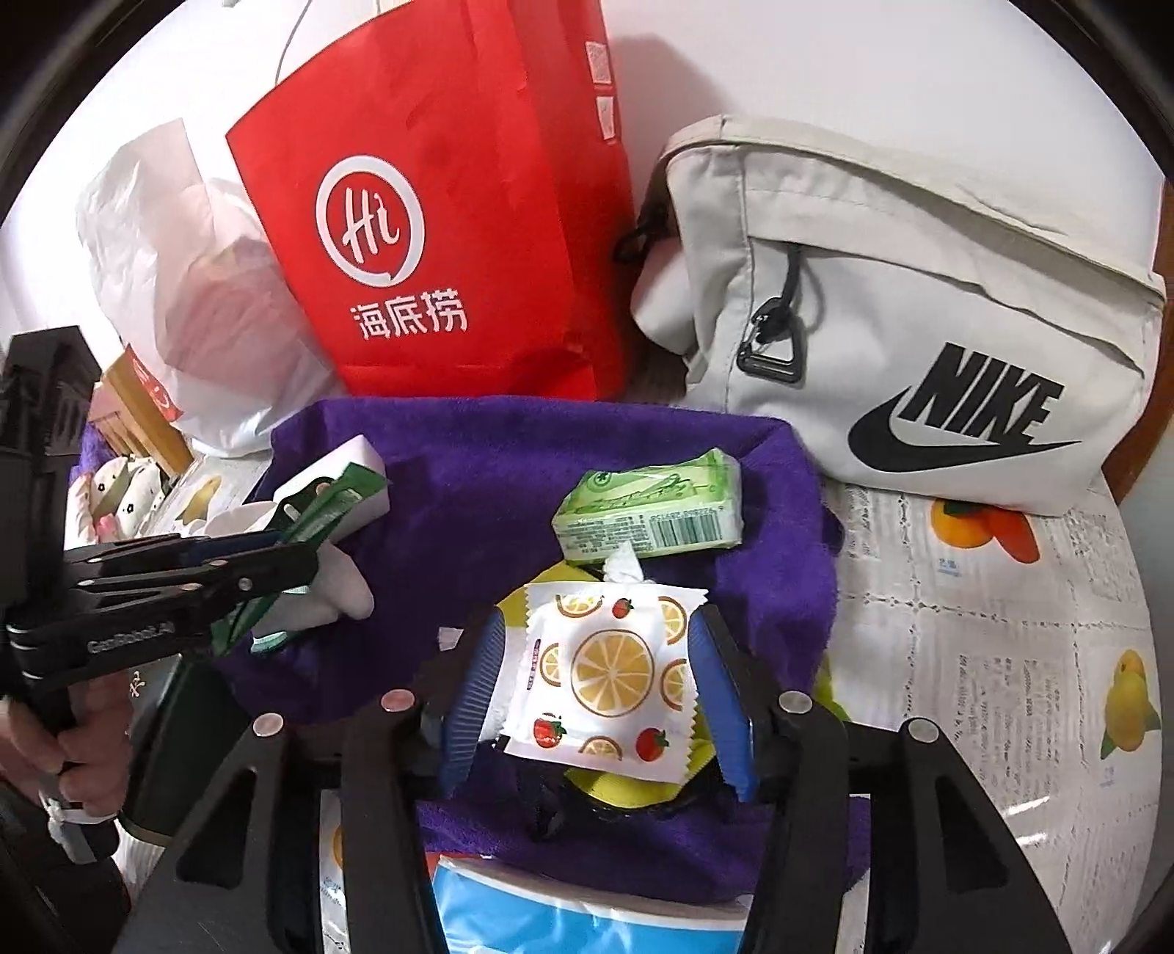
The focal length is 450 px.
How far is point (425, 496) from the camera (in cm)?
26.2
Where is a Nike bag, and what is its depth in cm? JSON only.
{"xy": [918, 308], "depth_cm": 14.3}
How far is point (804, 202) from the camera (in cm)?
14.7
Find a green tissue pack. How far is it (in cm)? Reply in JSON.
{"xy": [650, 510], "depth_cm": 17.0}
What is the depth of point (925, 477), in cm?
18.7
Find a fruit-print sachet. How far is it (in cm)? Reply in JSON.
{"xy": [606, 672], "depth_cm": 13.6}
